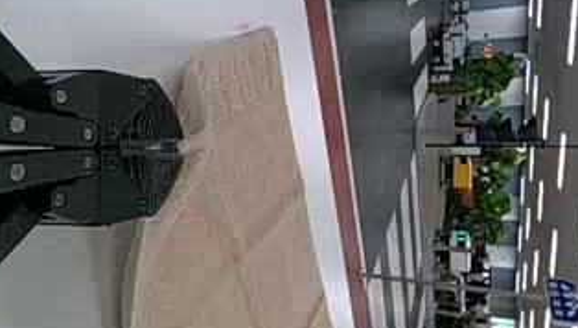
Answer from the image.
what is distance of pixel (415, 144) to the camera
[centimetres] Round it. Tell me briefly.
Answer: The distance between the lens and pixel (415, 144) is 661 centimetres.
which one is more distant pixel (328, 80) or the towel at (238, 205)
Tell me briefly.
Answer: Between pixel (328, 80) and the towel at (238, 205), the one lying at greater depth is pixel (328, 80).
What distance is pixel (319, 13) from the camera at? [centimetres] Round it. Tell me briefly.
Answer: Pixel (319, 13) is at a depth of 282 centimetres.
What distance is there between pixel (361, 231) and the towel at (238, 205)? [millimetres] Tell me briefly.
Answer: Straight-line distance, pixel (361, 231) to the towel at (238, 205): 3592 millimetres.
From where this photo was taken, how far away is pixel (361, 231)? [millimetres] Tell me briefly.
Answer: The camera sees pixel (361, 231) at a depth of 3876 millimetres.
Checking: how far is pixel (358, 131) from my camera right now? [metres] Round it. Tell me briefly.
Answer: The camera sees pixel (358, 131) at a depth of 3.72 metres.
